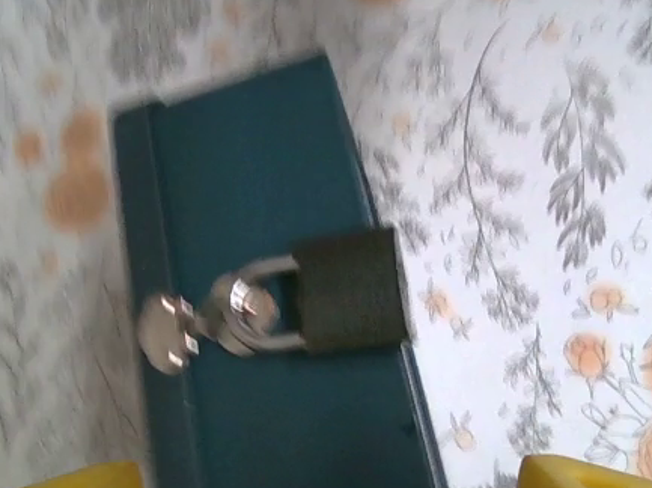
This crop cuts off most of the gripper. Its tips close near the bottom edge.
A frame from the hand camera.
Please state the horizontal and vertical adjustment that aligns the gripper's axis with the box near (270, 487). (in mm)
15 mm left and 47 mm down

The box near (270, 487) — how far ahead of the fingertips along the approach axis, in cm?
4.5 cm

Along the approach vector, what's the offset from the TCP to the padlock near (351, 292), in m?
0.064 m

